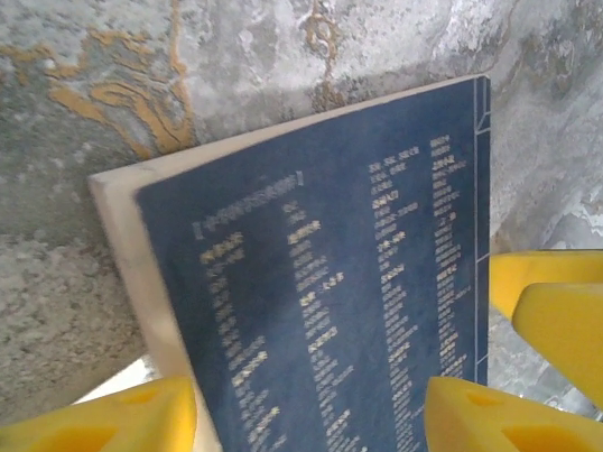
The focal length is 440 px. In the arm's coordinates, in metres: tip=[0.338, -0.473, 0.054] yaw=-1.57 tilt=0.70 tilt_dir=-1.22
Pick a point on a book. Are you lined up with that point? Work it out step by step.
Book: pixel (302, 258)
Going straight down, the gripper lands at: (269, 371)
Offset right in the image ≈ 0.010 m
Offset up in the image ≈ 0.026 m
Image right, in the arm's axes = (cos(yaw), sin(yaw)) = (cos(-1.57), sin(-1.57)) = (0.001, -1.000)
Image up, in the arm's axes = (-sin(yaw), cos(yaw)) = (1.000, 0.001)
Move = offset right * image right + offset up * image up = 0.010 * (0.001, -1.000) + 0.026 * (1.000, 0.001) = (0.026, -0.010) m
New position = tip + move = (0.338, -0.473) + (0.026, -0.010) = (0.364, -0.483) m
Length of the move = sqrt(0.026^2 + (-0.010)^2) = 0.028 m
Lined up (within 0.02 m)? 0.028 >= 0.02, so no
